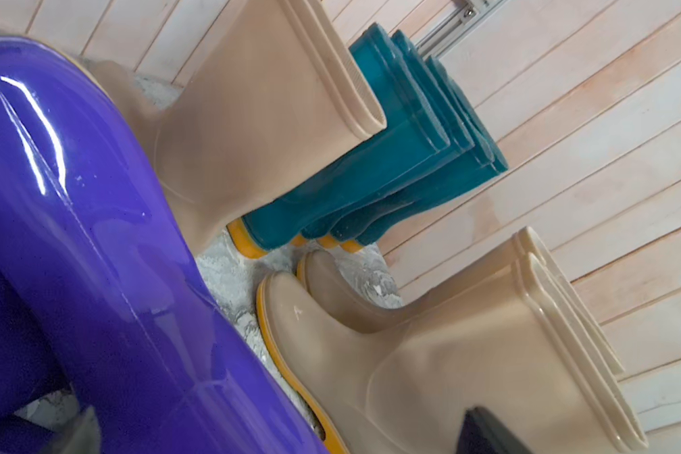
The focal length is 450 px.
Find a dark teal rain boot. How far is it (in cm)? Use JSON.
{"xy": [379, 161], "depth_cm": 47.0}
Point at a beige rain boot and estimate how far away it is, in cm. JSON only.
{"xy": [491, 350], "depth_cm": 39.0}
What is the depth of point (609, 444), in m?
0.345
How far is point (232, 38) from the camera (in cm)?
38.8
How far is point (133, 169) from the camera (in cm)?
23.5
